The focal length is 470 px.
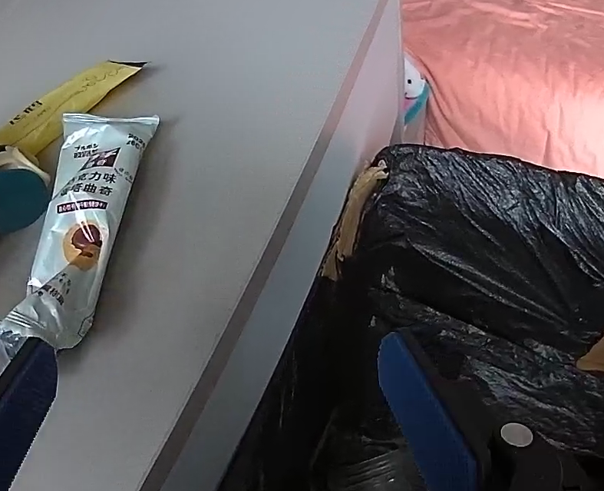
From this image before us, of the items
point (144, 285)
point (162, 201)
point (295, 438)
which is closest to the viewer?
point (144, 285)

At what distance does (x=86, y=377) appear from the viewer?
6.25 inches

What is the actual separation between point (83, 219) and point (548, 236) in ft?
1.003

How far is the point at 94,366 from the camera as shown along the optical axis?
0.530 ft

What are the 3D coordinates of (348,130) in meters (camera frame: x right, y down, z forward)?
(0.029, -0.068, 0.276)

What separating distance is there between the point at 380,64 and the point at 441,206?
0.114m

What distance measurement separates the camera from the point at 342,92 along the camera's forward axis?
0.824ft

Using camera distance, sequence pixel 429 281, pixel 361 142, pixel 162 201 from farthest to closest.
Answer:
pixel 429 281 → pixel 361 142 → pixel 162 201

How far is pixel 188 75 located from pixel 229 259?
144 millimetres

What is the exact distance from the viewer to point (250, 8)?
12.52 inches

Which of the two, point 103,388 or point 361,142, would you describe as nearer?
point 103,388

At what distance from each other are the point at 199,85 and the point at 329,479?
331 mm

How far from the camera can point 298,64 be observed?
264 millimetres

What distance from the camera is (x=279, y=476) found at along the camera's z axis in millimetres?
251

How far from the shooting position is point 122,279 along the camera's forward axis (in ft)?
0.606

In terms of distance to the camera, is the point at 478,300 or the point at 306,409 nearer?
the point at 306,409

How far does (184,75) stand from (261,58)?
0.160 ft

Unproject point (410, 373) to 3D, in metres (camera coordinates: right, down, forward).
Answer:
(0.024, 0.028, 0.100)

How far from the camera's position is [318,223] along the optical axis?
0.850 feet

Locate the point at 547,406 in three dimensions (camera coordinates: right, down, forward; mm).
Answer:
(243, 155, 395)

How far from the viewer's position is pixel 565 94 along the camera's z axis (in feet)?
2.274

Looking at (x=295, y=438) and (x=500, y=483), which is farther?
(x=295, y=438)

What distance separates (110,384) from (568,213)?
12.18 inches
